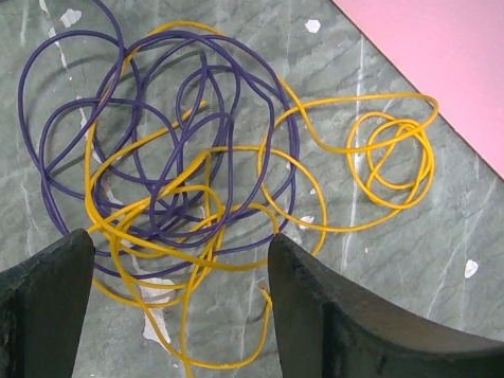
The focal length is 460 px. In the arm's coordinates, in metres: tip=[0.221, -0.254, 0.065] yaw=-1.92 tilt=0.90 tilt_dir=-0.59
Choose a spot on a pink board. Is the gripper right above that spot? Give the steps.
Pink board: at (493, 9)
Where the gripper would land: (149, 223)
Offset right in the picture ≈ 0.185 m
Offset up in the picture ≈ 0.113 m
Picture right, in the arm's axes = (cos(yaw), sin(yaw)) = (cos(-1.92), sin(-1.92)) = (-0.342, -0.940)
Picture up, in the arm's axes = (-sin(yaw), cos(yaw)) = (0.940, -0.342)
Move = offset right × picture right + offset up × picture up = 0.185 × (-0.342, -0.940) + 0.113 × (0.940, -0.342) = (0.043, -0.213) m
New position = tip + move = (0.221, -0.254) + (0.043, -0.213) = (0.264, -0.467) m
Length of the move = √(0.043² + (-0.213)²) = 0.217 m
Lined up (within 0.02 m)? 0.217 ≥ 0.02, so no
